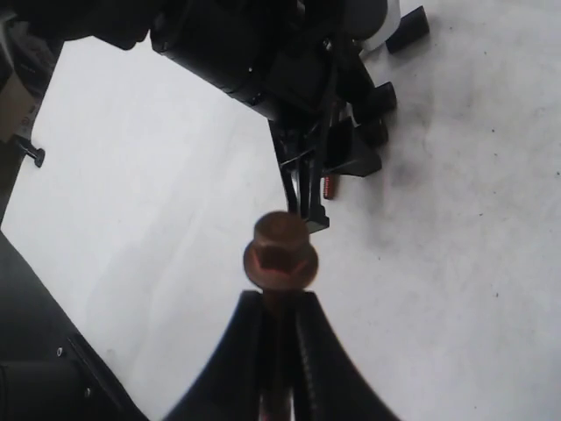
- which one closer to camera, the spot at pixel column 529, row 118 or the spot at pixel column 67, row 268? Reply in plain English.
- In the depth comparison of the spot at pixel column 529, row 118 and the spot at pixel column 67, row 268, the closer one is the spot at pixel column 529, row 118.
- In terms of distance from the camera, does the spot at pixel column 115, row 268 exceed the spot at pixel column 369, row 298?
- yes
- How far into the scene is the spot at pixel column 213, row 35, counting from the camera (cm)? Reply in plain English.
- From the lens, the spot at pixel column 213, row 35 is about 21.3 cm away.
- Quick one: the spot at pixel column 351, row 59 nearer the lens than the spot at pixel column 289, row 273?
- no
